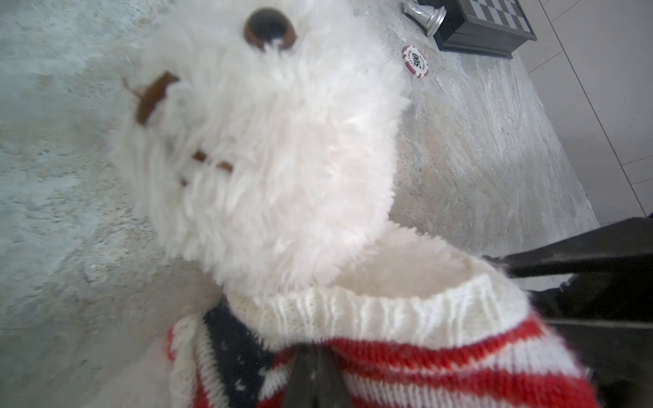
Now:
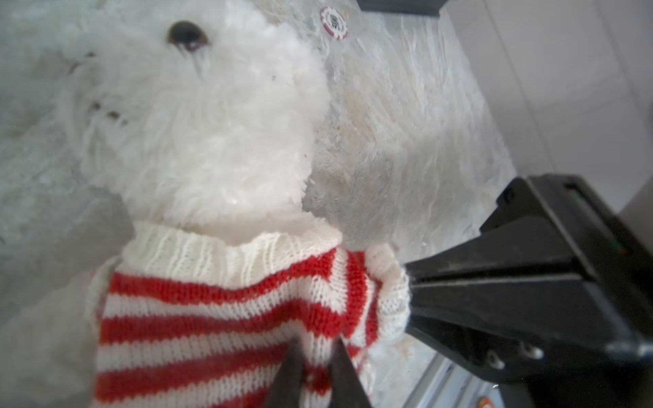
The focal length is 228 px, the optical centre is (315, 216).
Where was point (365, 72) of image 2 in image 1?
[445, 111]
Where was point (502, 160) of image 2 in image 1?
[585, 213]
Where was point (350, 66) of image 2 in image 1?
[431, 104]
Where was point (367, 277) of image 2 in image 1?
moved
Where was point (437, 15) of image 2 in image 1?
[509, 57]
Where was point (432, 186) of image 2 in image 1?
[515, 240]
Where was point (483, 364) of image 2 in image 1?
moved
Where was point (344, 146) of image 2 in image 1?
[426, 189]
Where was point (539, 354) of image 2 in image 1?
out of view
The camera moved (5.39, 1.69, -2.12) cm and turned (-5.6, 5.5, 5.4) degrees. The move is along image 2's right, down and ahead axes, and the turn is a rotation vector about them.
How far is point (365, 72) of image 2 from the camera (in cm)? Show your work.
Same point in image 1: (445, 111)
Lens distortion: small, but non-square pixels can throw off triangulation
Estimated depth ~ 30.4 cm
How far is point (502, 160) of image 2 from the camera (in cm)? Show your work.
Same point in image 1: (585, 213)
Lens distortion: small
With the camera's turn undone = (585, 213) rotated by (5.6, -5.5, -5.4) degrees = (538, 170)
Parallax in x = 538 - 502 = 36 px
Pixels from centre = 538 - 315 = 223 px
Depth = (focal length * move right - pixels from centre * move ahead) / parallax = (228 * 5.39 - 223 * (-2.12)) / 36 = (1228.92 - (-472.76)) / 36 = 1701.68 / 36 = 47.3 cm
